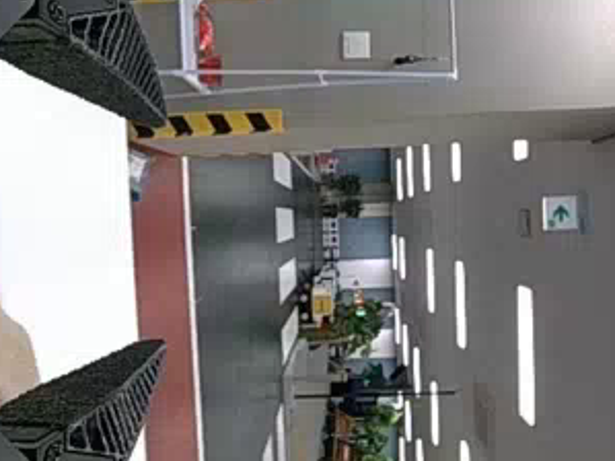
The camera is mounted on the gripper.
Prompt: Tell me if the surface at (537, 206) is nearer to the camera than 600 cm. Answer yes or no.
Response: yes

Prompt: Tell me if the surface at (519, 303) is nearer to the camera than 630 cm. Answer yes or no.
Response: yes

Prompt: Tell me if the wall sign @ (560, 213) is nearer to the camera than 100 cm. Answer yes or no.
Response: no

